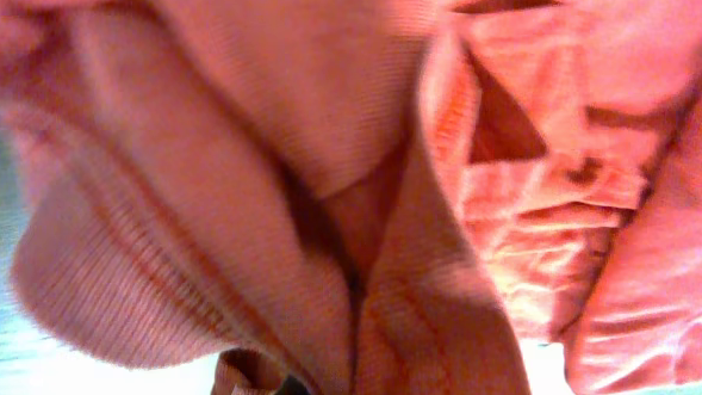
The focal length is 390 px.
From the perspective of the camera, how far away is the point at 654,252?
0.678ft

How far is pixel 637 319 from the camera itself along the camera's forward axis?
21.9 centimetres

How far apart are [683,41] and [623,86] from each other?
0.031 metres

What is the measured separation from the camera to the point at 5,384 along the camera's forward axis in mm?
219

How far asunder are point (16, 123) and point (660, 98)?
290 millimetres

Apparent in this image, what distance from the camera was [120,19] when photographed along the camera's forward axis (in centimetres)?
13.2

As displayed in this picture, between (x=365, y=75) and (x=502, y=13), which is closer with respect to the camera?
(x=365, y=75)

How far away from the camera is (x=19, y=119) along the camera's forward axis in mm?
149

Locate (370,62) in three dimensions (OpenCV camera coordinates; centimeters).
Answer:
(0.7, -4.9, 14.1)

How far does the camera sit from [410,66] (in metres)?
0.144

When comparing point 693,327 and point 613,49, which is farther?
point 693,327

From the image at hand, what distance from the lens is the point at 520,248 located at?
0.709ft

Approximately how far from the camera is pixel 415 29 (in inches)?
5.67

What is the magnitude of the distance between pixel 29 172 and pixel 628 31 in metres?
0.268

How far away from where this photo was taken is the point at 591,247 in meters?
0.219

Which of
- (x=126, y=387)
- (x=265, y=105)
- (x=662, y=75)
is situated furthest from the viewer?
(x=126, y=387)

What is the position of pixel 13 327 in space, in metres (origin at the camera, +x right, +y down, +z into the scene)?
(-0.171, 0.066, 0.201)

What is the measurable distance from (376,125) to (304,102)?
27 mm

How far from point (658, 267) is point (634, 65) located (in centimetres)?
11.2

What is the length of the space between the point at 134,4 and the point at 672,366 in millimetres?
346

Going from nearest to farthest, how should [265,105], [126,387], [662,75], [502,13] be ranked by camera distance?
1. [265,105]
2. [502,13]
3. [662,75]
4. [126,387]

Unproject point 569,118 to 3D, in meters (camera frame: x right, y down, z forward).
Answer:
(0.111, -0.040, 0.192)

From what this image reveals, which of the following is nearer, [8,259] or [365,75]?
[365,75]
